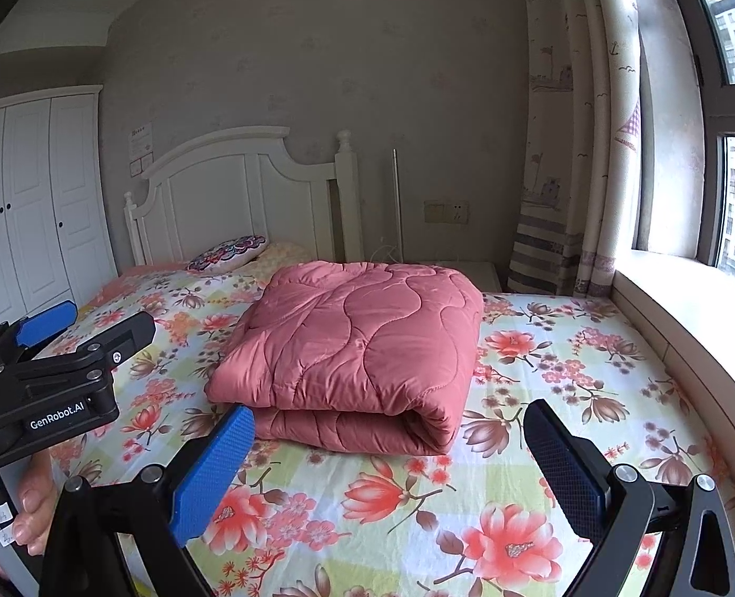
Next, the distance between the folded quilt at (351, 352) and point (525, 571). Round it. 24cm.
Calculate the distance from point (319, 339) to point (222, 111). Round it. 161cm.
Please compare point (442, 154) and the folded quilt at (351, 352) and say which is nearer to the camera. The folded quilt at (351, 352).
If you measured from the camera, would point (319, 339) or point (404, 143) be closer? Point (319, 339).
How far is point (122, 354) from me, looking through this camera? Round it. 13cm.
